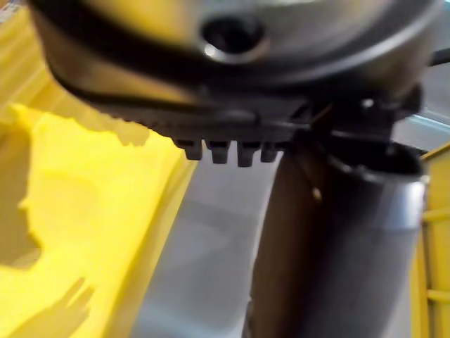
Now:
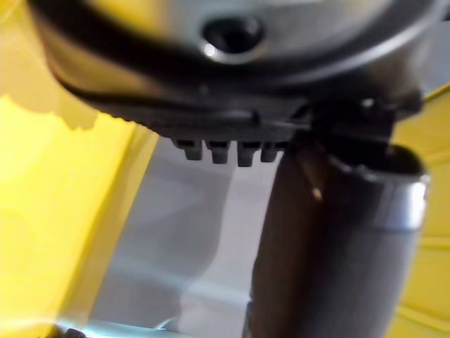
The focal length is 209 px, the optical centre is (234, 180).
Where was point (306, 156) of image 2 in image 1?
on the gripper
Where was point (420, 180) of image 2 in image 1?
on the gripper
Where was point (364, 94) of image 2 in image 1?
on the gripper
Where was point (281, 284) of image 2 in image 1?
on the gripper
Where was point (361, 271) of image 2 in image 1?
on the gripper
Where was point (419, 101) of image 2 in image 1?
on the gripper
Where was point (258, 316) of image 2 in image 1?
on the gripper
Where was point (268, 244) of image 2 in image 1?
on the gripper
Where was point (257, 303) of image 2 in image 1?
on the gripper
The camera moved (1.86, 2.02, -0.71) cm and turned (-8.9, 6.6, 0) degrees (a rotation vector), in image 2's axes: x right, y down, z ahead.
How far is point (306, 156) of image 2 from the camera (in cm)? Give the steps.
In image 1: it moves with the camera, so can't triangulate
Depth ≈ 5.4 cm
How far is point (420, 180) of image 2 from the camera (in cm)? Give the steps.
In image 1: it moves with the camera, so can't triangulate
Depth ≈ 4.5 cm
